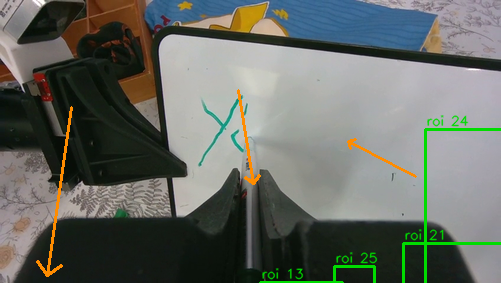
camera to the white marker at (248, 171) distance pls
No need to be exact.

14 centimeters

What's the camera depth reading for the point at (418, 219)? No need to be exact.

20 centimeters

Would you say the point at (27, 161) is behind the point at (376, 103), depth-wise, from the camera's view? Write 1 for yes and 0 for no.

1

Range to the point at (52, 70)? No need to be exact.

18 centimeters

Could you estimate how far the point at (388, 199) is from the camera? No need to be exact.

20 centimeters

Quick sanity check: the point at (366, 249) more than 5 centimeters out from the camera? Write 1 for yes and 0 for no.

0

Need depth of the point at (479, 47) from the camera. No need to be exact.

38 centimeters

